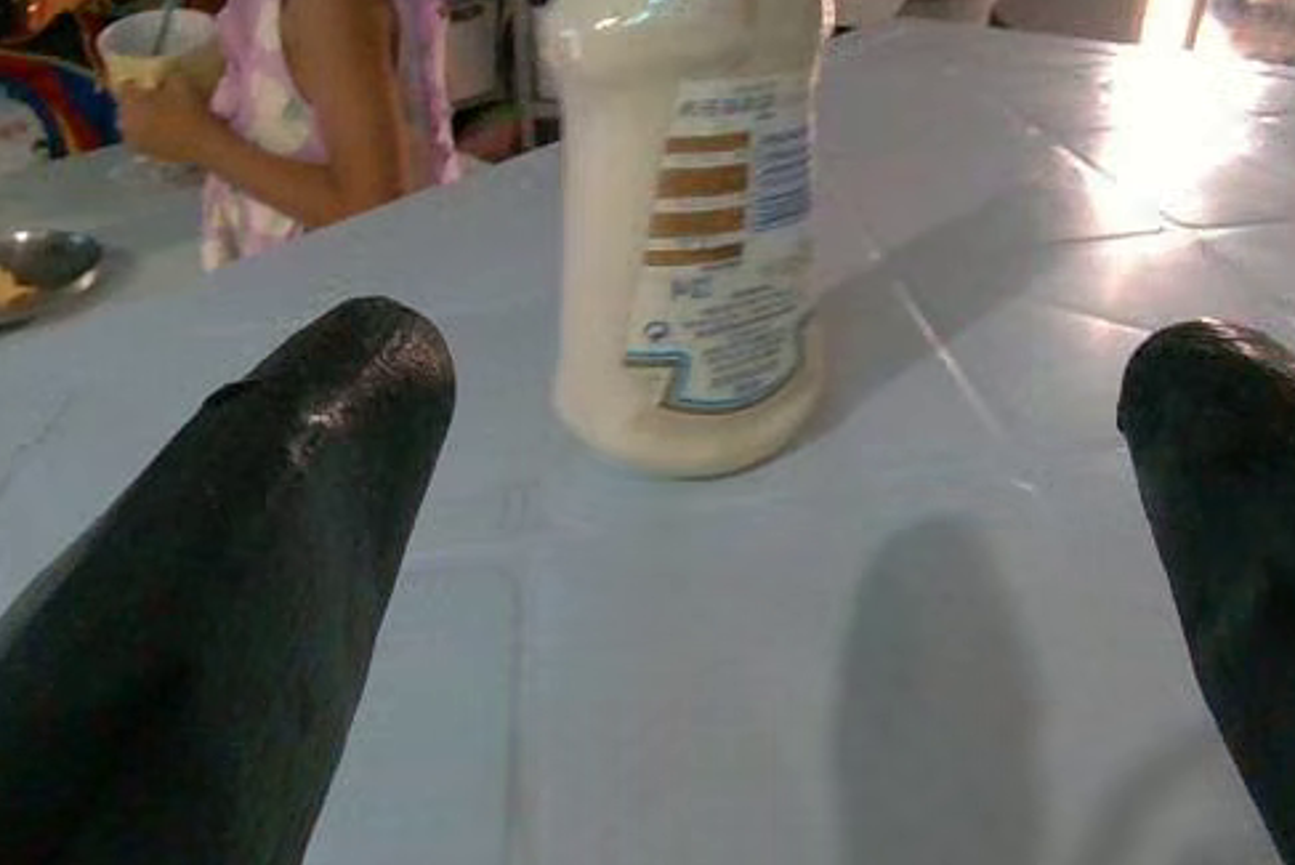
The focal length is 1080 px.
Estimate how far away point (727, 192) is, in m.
0.200
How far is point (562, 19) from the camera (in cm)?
19.8
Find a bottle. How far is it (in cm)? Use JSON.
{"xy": [684, 118], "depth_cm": 19.2}
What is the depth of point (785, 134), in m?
0.201
